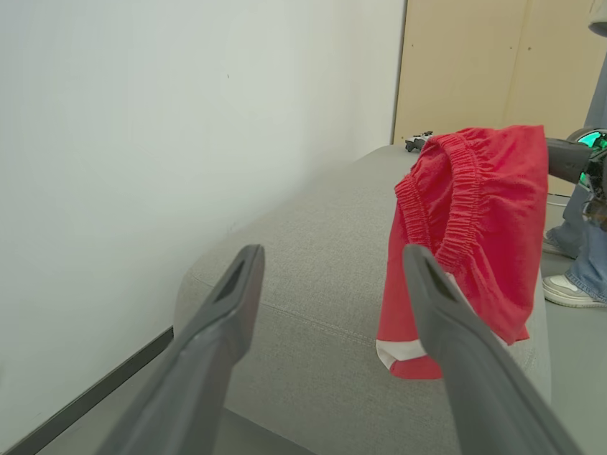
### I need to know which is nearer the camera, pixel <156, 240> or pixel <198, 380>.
pixel <198, 380>

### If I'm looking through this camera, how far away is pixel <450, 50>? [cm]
163.8

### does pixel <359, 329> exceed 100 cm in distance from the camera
No.

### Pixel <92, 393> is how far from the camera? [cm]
79.0

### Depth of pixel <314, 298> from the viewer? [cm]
51.6

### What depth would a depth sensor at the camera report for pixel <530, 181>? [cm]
21.0

